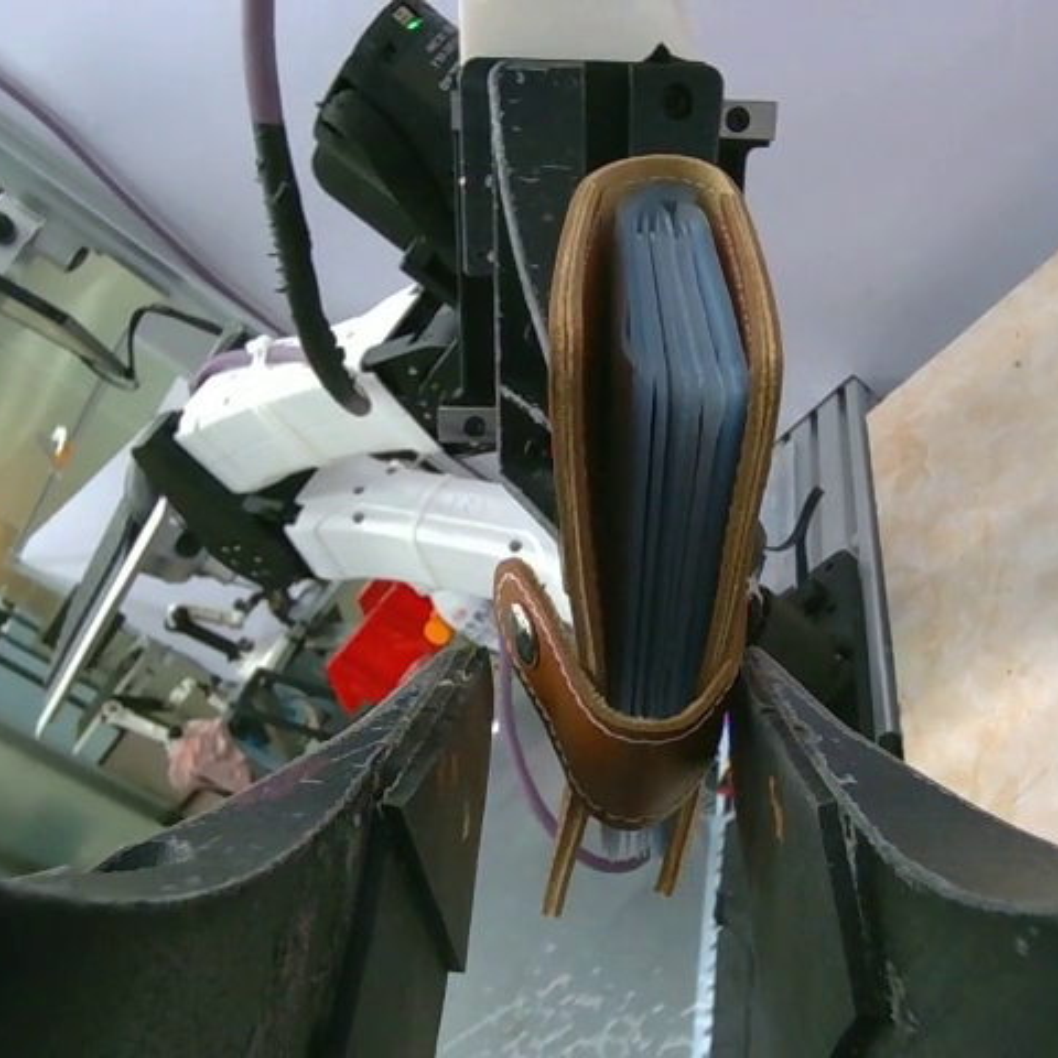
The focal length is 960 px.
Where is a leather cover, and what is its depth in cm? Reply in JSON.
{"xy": [638, 761], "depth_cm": 12.6}
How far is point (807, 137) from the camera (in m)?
0.639
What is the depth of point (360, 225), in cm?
70.6
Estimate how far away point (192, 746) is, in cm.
314.2
